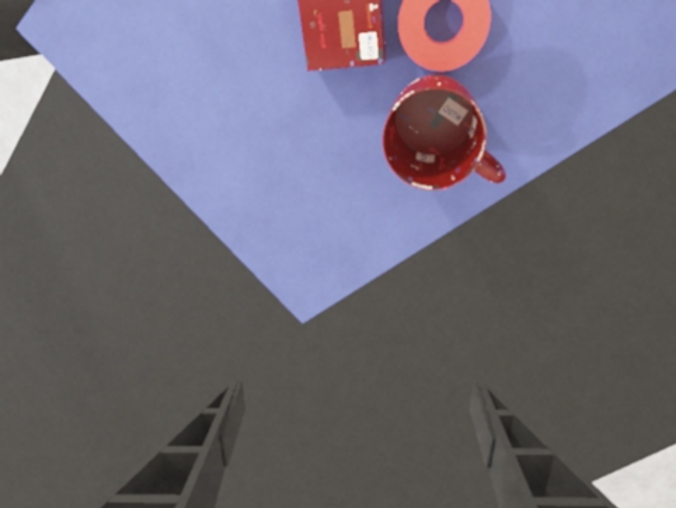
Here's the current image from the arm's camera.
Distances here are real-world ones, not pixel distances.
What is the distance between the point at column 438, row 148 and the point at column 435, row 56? ~3.1 in.
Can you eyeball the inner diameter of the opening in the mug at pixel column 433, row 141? ~2.9 in.
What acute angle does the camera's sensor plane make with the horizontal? ~30 degrees.
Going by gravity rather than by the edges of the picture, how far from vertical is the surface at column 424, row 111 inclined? ~90 degrees.
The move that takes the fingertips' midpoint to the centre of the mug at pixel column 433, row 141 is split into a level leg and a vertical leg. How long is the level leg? ~1.1 in.
